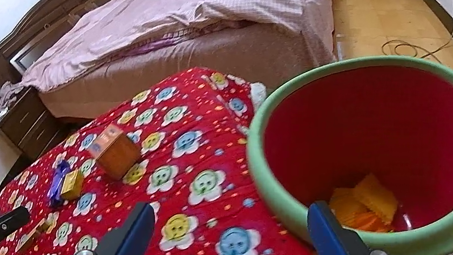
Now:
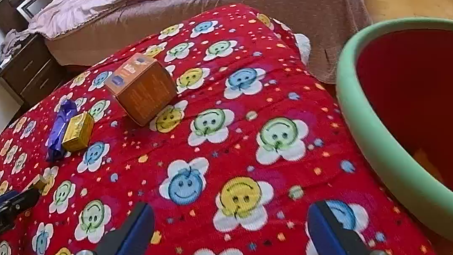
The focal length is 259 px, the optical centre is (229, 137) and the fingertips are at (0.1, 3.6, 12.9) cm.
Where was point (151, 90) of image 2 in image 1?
[122, 153]
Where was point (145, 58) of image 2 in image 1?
[115, 129]
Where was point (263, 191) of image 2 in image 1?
[191, 223]
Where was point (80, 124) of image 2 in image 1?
[73, 179]
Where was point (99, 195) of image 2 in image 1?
[89, 231]
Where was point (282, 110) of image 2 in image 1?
[209, 164]
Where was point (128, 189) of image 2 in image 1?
[108, 226]
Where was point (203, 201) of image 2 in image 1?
[154, 231]
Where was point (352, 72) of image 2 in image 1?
[256, 132]
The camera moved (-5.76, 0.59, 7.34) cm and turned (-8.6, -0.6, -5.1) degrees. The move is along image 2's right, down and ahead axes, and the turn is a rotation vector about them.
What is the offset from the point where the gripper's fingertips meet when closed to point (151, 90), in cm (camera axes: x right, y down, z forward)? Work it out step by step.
Same point in image 1: (122, 153)
Lens distortion: too large to triangulate
Depth by eye ≈ 22.0 cm
Right of the camera ≈ -6.9 cm
Down from the camera ≈ -4.2 cm
From the fingertips = (right, down, depth) − fingertips = (-6.9, -4.2, 22.0) − (0.1, 3.6, 12.9) = (-7.0, -7.8, 9.1) cm
If I closed now, would that point be between the fingertips? no
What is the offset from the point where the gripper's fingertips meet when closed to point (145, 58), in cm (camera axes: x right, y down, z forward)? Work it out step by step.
Same point in image 1: (115, 129)
Lens distortion: too large to triangulate
Depth by eye ≈ 22.2 cm
Right of the camera ≈ -7.8 cm
Down from the camera ≈ -7.3 cm
From the fingertips = (right, down, depth) − fingertips = (-7.8, -7.3, 22.2) − (0.1, 3.6, 12.9) = (-7.9, -10.9, 9.3) cm
If I closed now, would that point be between the fingertips? no
